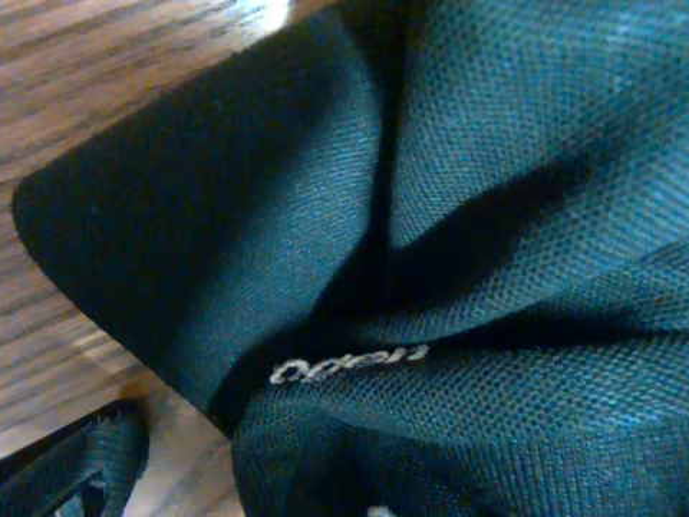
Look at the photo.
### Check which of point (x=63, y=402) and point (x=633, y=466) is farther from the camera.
point (x=63, y=402)

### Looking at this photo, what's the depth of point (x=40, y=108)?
73 mm

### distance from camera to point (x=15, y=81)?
71 mm

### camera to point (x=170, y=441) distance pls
104 mm

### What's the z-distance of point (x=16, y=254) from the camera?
81 mm

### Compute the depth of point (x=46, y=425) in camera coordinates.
95 mm

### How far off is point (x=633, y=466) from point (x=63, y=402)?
102 mm

